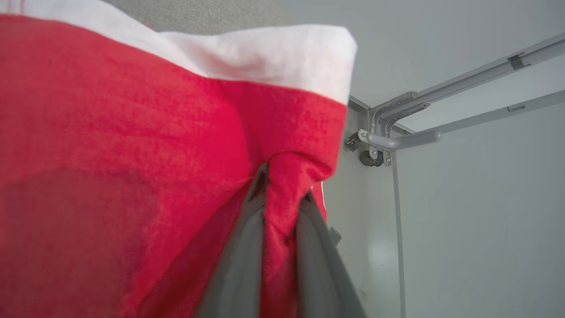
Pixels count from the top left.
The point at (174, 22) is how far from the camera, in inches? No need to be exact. Looks like 7 in.
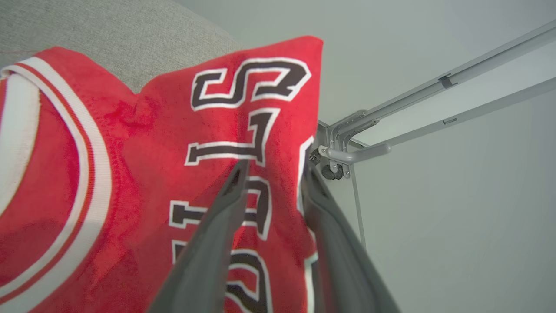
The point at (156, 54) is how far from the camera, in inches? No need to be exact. Looks like 8 in.
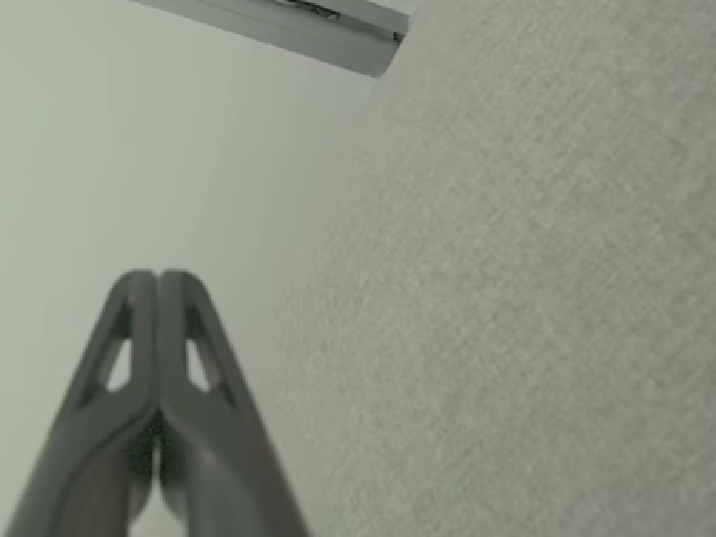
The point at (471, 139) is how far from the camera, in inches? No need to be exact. Looks like 12 in.
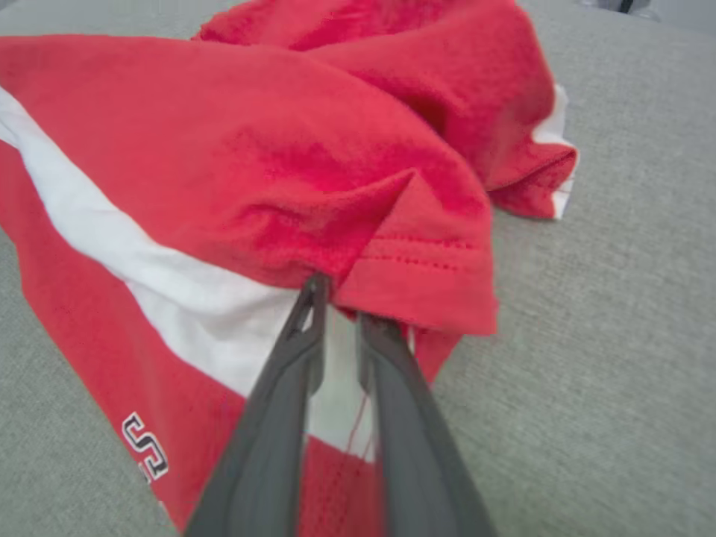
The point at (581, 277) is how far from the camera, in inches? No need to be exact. Looks like 5 in.
